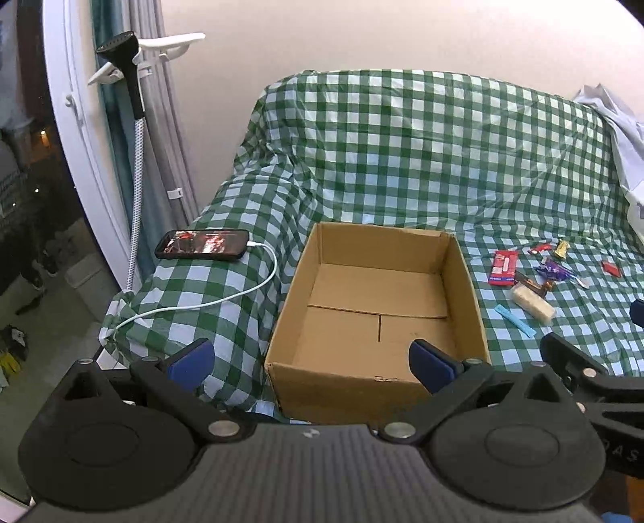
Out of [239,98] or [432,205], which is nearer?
[432,205]

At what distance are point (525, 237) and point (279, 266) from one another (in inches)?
27.34

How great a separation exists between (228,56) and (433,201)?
2.657 feet

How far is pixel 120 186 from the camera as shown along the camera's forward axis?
2.622ft

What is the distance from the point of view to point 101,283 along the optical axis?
104.6cm

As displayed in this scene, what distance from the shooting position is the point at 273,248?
22.19 inches

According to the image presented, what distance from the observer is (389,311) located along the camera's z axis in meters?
0.521

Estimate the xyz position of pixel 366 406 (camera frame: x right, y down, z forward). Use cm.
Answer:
(6.7, 17.3, 34.4)

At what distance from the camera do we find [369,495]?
40 mm

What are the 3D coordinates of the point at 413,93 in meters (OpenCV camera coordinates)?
(0.271, -0.475, 0.678)

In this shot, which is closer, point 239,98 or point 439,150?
point 439,150

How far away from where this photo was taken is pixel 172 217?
2.932 feet

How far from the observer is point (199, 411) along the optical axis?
0.212ft

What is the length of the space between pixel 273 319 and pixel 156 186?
0.611 meters

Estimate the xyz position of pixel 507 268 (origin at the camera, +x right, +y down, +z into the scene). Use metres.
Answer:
(0.454, -0.002, 0.597)

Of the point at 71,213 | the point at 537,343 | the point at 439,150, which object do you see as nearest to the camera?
the point at 537,343

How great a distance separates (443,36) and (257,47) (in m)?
0.588

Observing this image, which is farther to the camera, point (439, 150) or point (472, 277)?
point (439, 150)

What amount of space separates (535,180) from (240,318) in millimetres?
883

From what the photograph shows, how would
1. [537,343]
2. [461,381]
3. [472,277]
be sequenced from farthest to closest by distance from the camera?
[472,277] > [537,343] > [461,381]

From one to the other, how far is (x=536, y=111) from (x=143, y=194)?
1221 millimetres

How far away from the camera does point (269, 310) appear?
1.747 feet

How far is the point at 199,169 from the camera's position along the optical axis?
1.072 metres
